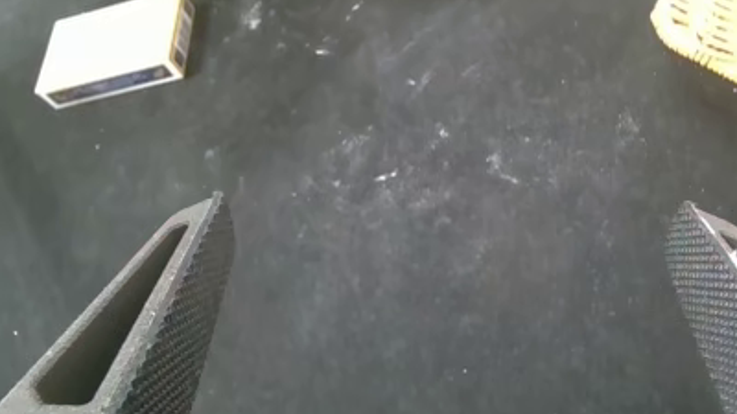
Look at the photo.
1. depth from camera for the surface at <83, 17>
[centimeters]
About 41.8 centimeters
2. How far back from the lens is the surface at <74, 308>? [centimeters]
About 32.3 centimeters
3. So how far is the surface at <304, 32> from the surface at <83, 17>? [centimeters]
About 16.0 centimeters
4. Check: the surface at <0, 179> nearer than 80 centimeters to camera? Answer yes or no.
Yes
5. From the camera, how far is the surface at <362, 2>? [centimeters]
About 36.7 centimeters
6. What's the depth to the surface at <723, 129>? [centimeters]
About 25.6 centimeters
